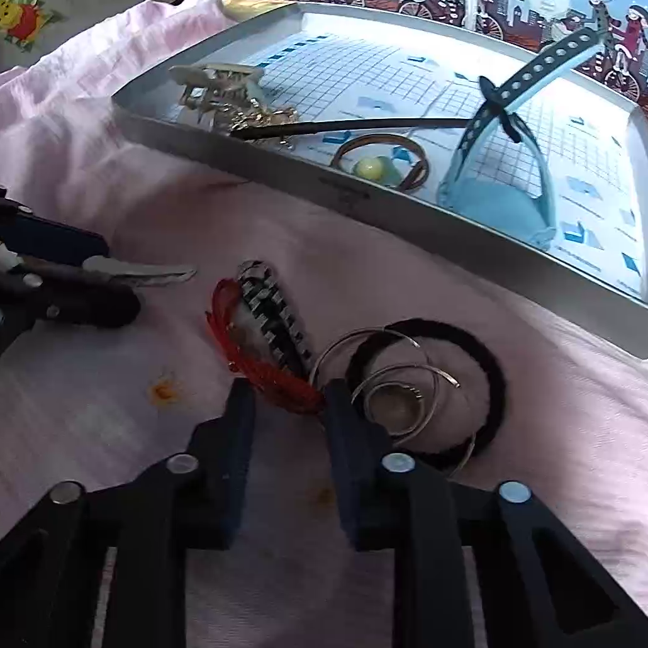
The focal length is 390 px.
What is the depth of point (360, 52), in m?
0.284
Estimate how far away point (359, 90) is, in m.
0.243
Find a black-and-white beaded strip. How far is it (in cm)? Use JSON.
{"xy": [282, 329], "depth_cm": 14.0}
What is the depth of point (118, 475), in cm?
9.0
